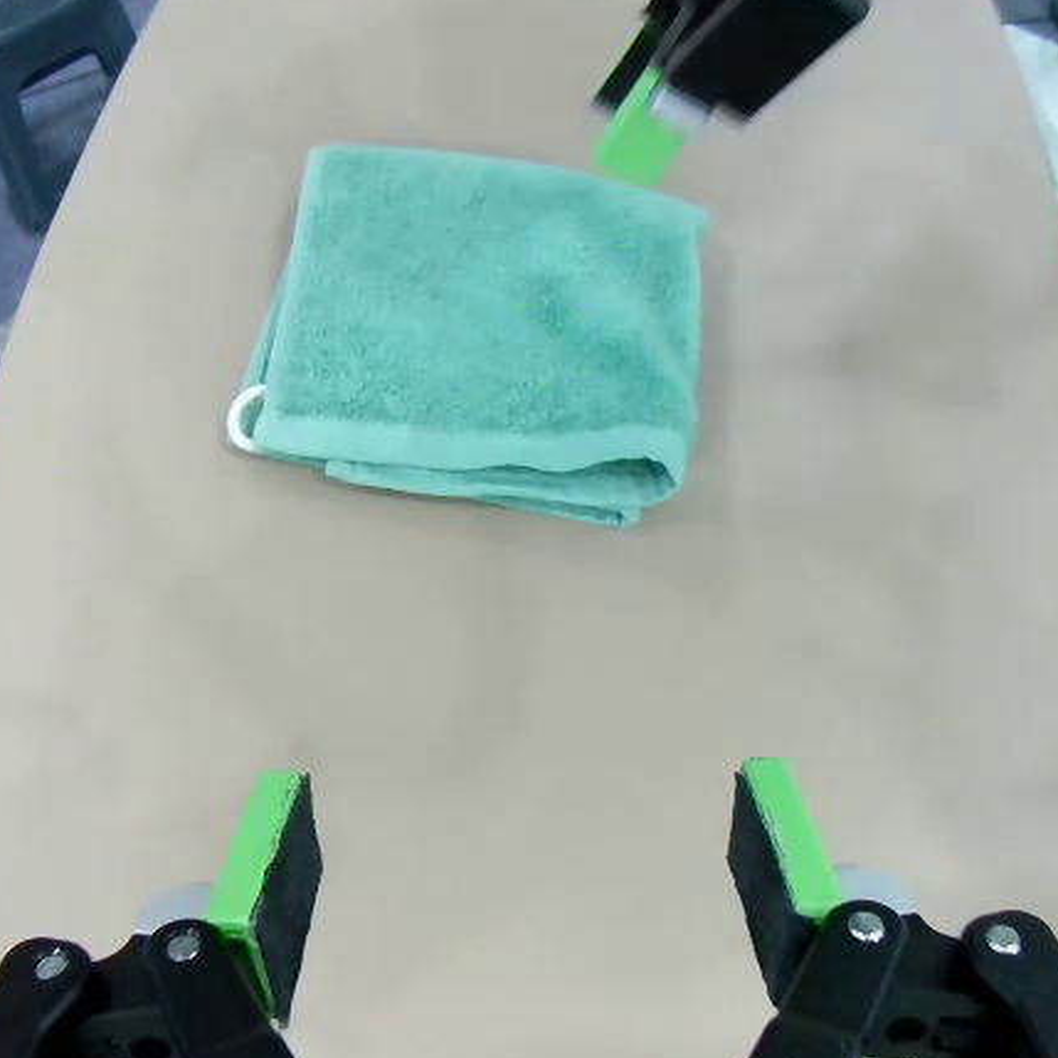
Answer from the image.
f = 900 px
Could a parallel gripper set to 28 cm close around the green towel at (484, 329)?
yes
